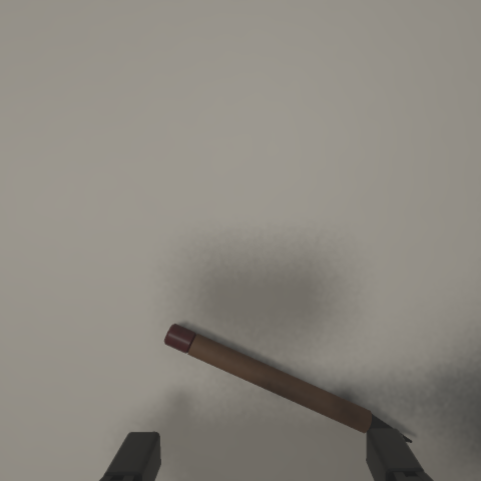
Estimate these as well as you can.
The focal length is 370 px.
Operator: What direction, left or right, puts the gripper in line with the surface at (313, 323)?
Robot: With the gripper as reference, the surface at (313, 323) sits to the right.
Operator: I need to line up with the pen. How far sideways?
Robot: The lateral offset of the pen from the gripper fingertips is 0.5 cm right.
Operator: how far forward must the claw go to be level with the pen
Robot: In the pointing direction, the distance still to close between the jaws and the pen is 4.7 cm.
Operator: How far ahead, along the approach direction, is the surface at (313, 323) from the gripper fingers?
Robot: For the fingertips to be even with the surface at (313, 323), the arm must advance 5.6 cm.
